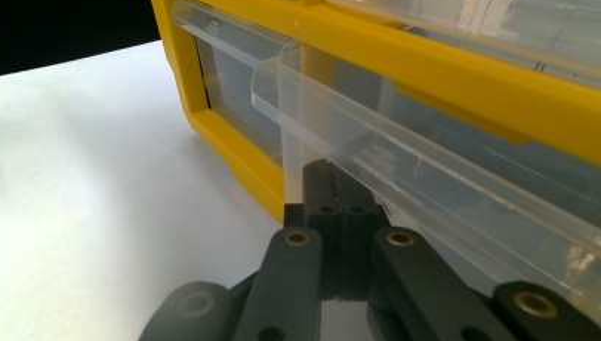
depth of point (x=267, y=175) I'd say 0.187 m.
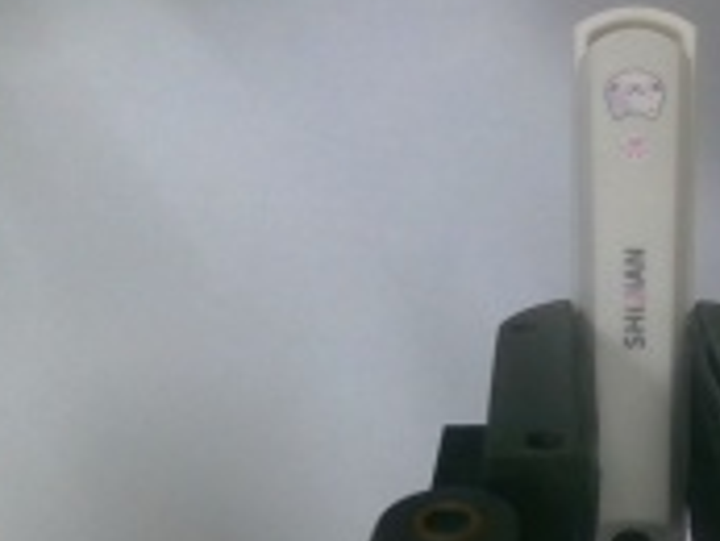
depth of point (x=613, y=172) I'd say 0.093 m.
